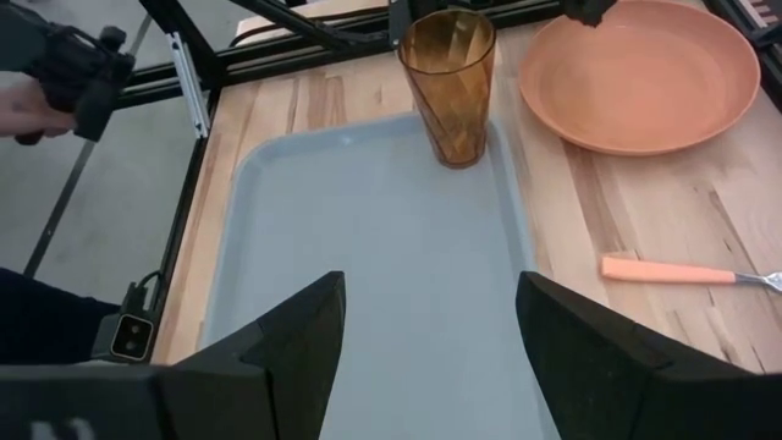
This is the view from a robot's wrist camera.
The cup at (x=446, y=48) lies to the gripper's right.
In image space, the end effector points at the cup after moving up.
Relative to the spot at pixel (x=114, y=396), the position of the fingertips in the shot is higher.
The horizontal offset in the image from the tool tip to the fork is 20.5 centimeters to the right.
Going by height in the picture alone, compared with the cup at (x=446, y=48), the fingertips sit lower.
